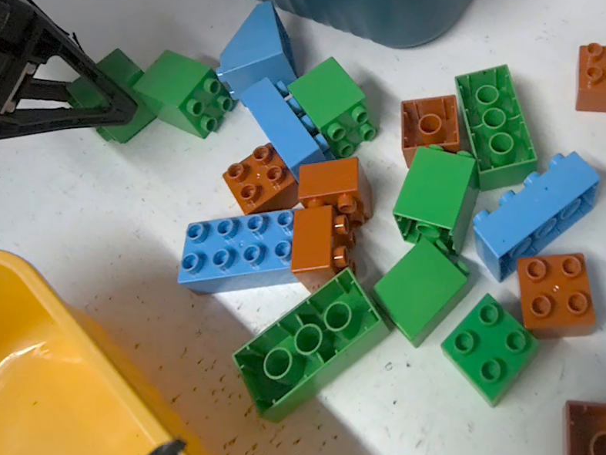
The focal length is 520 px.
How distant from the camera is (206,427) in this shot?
0.907 ft

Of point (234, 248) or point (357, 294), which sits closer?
point (357, 294)

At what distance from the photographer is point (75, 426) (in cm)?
29.9

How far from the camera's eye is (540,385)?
0.23 m

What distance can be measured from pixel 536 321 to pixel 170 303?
0.19 metres

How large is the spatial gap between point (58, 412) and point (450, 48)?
0.28 m

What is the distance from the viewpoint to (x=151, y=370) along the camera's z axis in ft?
0.99

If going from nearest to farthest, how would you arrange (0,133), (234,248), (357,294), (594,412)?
(594,412)
(357,294)
(234,248)
(0,133)

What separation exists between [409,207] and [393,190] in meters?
0.04

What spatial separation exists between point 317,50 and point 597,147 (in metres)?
0.20

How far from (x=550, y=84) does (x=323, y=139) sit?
0.460ft

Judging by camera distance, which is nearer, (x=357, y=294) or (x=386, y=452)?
(x=386, y=452)

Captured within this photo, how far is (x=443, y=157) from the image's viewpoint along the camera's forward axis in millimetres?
254

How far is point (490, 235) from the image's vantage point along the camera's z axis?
228 millimetres

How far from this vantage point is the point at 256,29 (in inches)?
13.33

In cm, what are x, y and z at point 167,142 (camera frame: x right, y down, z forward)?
(-8.1, -5.3, 36.6)

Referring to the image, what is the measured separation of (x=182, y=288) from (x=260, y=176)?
0.07 meters

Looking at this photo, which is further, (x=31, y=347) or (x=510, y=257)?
(x=31, y=347)

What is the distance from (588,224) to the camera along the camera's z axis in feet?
0.80

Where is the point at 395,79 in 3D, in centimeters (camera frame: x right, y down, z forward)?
(6.0, -8.9, 32.6)

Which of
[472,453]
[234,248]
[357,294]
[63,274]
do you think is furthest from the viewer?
[63,274]

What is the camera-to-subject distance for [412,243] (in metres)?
0.27

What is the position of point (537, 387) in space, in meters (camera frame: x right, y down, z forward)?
(0.107, 0.069, 0.225)
